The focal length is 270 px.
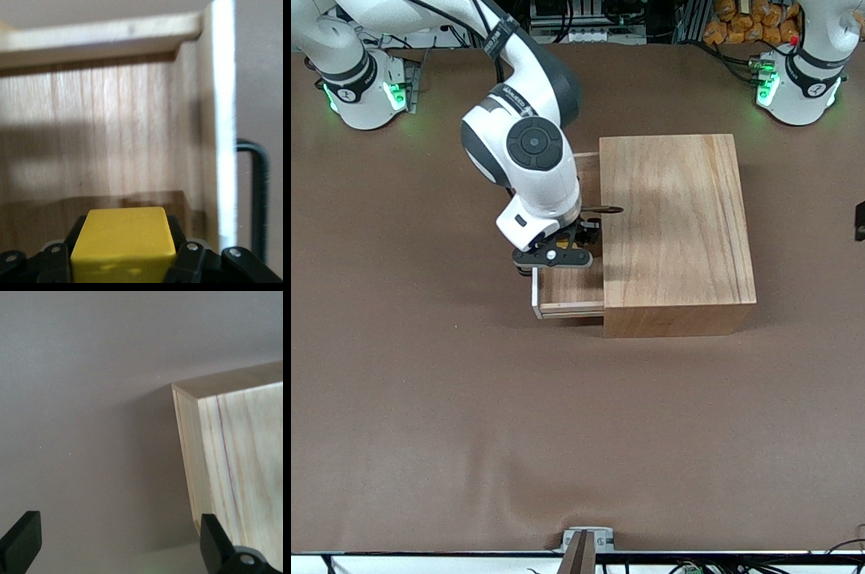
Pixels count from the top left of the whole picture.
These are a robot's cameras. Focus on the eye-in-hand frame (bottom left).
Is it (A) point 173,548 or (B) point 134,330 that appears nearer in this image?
(B) point 134,330

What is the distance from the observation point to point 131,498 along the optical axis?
2.128ft

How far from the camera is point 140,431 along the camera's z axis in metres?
0.605

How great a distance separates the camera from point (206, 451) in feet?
1.312

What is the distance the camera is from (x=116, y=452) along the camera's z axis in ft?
2.016

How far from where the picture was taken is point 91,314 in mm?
531

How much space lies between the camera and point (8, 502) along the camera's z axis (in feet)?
2.066

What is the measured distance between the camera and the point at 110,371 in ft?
1.852

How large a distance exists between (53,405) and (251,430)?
396 mm

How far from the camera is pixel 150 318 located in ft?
1.773

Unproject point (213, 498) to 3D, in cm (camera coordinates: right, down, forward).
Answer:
(11.1, 10.1, 42.2)

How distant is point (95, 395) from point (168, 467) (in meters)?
0.232

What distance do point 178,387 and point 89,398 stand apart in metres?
0.193

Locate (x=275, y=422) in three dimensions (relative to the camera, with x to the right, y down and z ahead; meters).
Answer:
(0.194, -0.014, 0.394)

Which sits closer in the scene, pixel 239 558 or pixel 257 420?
pixel 239 558

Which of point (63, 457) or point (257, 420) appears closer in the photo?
point (257, 420)

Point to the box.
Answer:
[277, 459]

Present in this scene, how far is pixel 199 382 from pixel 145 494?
292 mm
